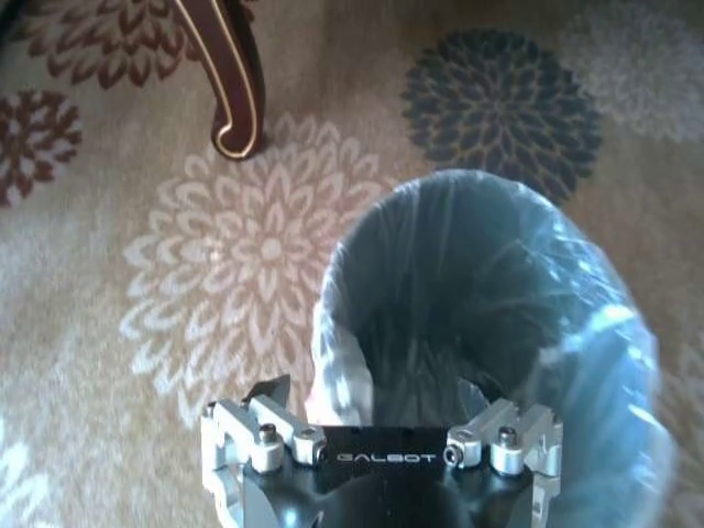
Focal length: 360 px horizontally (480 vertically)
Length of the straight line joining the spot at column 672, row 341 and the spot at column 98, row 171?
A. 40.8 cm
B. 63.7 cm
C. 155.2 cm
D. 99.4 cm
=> D
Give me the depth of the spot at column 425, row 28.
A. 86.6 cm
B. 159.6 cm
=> A
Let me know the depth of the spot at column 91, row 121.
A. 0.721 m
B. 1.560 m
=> A
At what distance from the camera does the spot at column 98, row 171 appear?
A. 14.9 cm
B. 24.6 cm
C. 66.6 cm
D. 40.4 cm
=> C
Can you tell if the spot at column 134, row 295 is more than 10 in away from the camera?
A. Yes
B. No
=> A
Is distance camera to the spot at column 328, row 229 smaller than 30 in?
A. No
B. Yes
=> B
